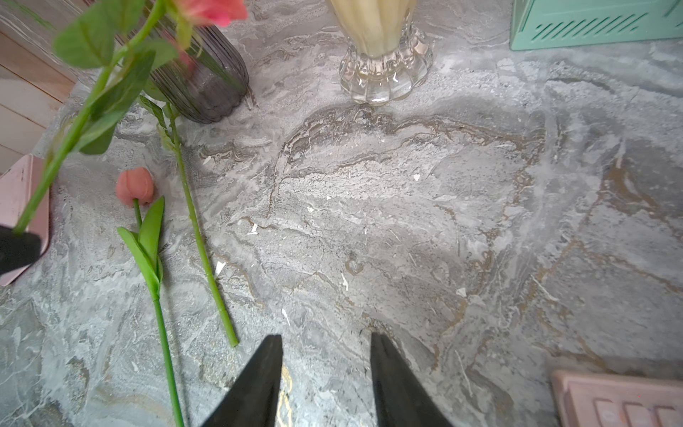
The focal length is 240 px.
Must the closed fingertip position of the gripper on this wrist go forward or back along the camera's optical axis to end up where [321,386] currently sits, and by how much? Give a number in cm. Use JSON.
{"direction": "forward", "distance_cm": 7.4}

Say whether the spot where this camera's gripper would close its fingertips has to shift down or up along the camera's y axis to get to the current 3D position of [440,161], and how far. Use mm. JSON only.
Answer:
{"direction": "up", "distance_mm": 88}

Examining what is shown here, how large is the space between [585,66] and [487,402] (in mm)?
239

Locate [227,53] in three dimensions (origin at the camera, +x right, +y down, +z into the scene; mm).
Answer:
(-120, -173, 284)

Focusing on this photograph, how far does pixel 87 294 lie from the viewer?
282mm

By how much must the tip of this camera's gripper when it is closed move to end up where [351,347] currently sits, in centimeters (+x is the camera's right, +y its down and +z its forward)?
(1.6, 4.1, 7.6)

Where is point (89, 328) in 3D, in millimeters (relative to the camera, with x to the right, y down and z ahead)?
(-261, 122, 261)

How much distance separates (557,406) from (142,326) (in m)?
0.329

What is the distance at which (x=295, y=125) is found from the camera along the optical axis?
0.265 meters

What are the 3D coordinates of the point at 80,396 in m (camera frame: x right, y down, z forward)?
(-0.242, 0.171, 0.234)

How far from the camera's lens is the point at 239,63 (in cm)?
30.0

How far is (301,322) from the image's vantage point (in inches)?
7.46

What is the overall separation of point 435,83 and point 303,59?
16.5cm

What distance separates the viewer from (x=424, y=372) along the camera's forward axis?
0.503ft

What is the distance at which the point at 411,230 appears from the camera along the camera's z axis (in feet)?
0.610

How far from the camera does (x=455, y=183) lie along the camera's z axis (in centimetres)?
18.7

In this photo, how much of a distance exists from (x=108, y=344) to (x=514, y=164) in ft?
1.325

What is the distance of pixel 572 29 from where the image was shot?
7.22 inches

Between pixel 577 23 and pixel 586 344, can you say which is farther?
pixel 577 23

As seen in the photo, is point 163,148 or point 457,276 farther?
point 163,148

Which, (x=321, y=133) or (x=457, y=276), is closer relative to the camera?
(x=457, y=276)

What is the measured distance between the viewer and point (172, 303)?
9.31 inches

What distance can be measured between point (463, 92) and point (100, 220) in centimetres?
45.8

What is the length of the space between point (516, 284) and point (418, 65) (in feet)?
0.611

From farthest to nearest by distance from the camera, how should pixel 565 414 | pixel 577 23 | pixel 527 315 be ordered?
pixel 577 23, pixel 527 315, pixel 565 414

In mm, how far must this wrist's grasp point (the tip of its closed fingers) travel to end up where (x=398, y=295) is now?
94

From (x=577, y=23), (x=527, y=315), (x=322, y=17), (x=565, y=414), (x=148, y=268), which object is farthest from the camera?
(x=322, y=17)
